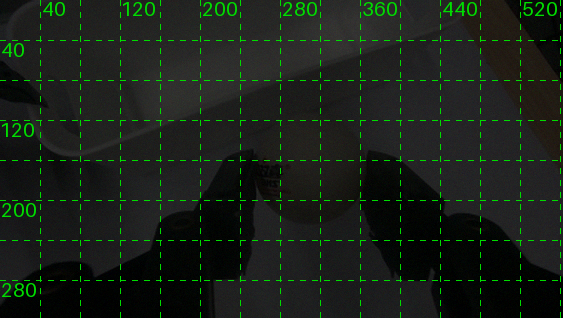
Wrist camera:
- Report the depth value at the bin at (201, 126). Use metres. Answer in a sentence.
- The camera's distance to the bin at (201, 126) comes out to 0.183 meters.
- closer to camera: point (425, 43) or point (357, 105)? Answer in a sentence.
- Of point (425, 43) and point (357, 105), nearest the camera position is point (425, 43).
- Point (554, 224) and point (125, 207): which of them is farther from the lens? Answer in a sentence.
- Between point (554, 224) and point (125, 207), the more distant from the lens is point (554, 224).
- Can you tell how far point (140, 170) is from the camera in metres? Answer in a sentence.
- The estimated depth of point (140, 170) from the camera is 0.217 meters.
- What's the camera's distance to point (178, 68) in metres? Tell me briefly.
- The camera is separated from point (178, 68) by 0.264 meters.
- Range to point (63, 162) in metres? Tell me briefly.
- The image puts point (63, 162) at a depth of 0.237 meters.
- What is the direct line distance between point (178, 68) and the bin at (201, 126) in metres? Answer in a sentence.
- The vector from point (178, 68) to the bin at (201, 126) has a length of 0.111 meters.
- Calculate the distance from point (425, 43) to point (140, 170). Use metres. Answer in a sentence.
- The actual distance between point (425, 43) and point (140, 170) is close to 0.232 meters.
